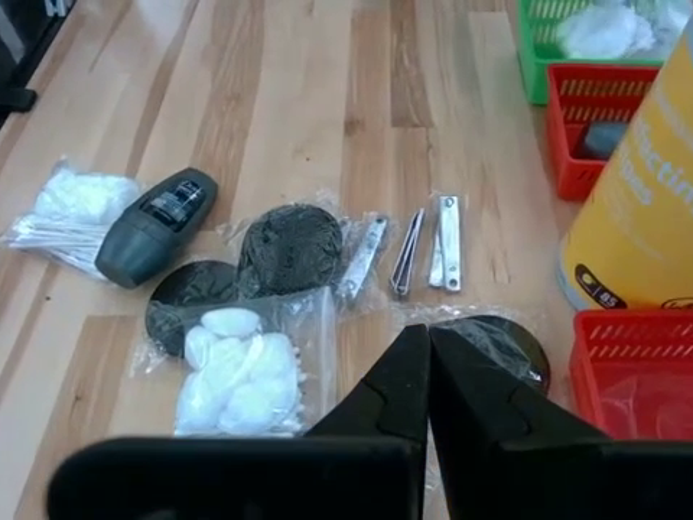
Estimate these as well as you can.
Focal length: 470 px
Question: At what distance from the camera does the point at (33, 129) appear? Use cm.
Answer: About 45.5 centimetres.

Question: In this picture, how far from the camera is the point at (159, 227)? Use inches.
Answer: It's roughly 13.4 inches from the lens.

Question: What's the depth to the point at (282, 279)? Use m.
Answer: About 0.331 metres.

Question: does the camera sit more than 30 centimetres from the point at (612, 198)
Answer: No

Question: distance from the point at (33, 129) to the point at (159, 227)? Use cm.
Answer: I'd say 21.7 centimetres.

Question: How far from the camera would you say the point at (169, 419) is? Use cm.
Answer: The depth is 30.5 centimetres.

